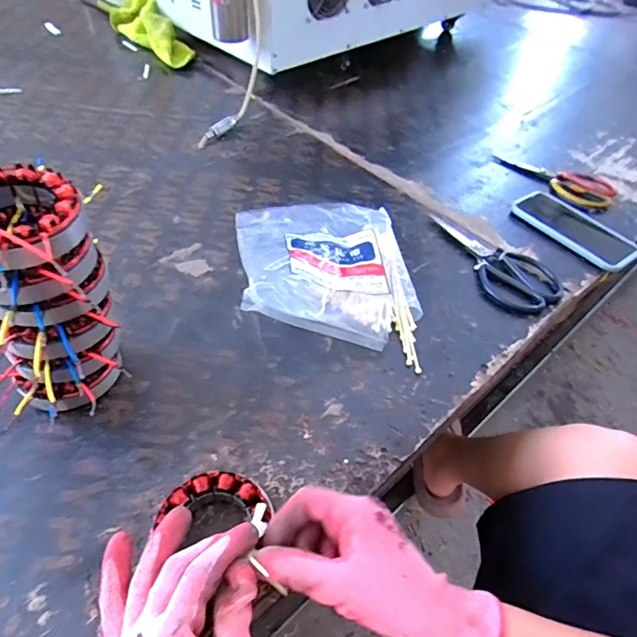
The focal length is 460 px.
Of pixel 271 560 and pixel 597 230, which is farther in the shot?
pixel 597 230

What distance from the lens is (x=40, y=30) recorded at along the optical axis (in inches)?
38.44

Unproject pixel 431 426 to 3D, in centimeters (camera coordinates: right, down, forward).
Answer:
(10.6, 10.1, 43.3)

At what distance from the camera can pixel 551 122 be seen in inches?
35.94

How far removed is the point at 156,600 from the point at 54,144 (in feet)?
2.237

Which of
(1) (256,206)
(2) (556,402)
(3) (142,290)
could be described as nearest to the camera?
(3) (142,290)

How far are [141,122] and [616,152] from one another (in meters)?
0.838

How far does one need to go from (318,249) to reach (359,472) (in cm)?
26.5

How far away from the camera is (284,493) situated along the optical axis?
381mm

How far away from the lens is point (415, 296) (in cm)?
52.3

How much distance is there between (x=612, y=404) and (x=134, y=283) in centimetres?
111.8

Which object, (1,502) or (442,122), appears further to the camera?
(442,122)

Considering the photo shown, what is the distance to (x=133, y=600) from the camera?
0.942 ft

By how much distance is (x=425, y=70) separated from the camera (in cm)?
102.0

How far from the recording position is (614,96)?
3.374 ft

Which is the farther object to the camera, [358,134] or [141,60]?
[141,60]

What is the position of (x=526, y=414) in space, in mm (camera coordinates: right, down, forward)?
(489, 226, 1080)

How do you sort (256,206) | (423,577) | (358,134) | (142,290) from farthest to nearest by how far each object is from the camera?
(358,134) → (256,206) → (142,290) → (423,577)

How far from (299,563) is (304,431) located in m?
0.140

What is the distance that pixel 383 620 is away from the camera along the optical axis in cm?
27.6

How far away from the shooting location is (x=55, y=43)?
953mm

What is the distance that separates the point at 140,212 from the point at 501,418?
90.2 centimetres

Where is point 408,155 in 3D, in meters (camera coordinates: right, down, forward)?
(0.151, -0.273, 0.770)
